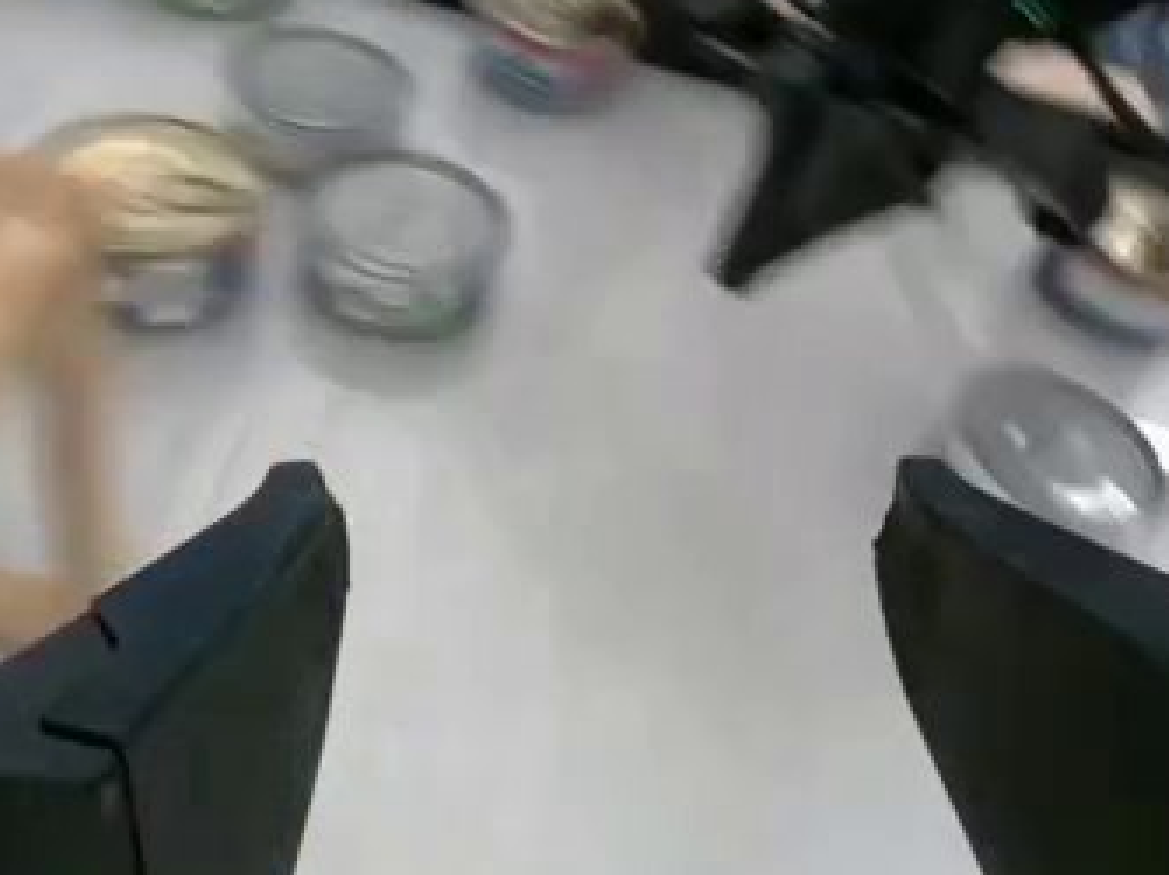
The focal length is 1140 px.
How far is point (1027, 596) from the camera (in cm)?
7.9
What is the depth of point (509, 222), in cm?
53.3
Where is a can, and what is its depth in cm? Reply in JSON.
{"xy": [180, 190], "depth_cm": 43.6}
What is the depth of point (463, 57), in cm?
63.2
